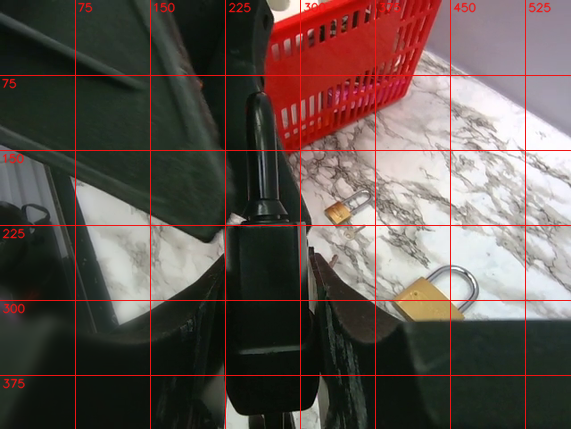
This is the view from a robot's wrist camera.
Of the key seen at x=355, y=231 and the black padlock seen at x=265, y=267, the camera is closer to the black padlock.
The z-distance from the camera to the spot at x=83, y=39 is 76mm.
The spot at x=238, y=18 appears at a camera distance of 169mm.
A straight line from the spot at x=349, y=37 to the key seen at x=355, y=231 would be 250mm long.
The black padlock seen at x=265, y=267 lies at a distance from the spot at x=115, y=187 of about 40mm.
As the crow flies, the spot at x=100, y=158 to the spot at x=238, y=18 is 127mm.
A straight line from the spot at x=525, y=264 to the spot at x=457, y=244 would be 83mm long.
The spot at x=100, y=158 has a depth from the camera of 75mm.
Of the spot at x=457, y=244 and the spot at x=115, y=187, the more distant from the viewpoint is the spot at x=457, y=244.
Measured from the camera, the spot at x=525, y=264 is 438mm away.
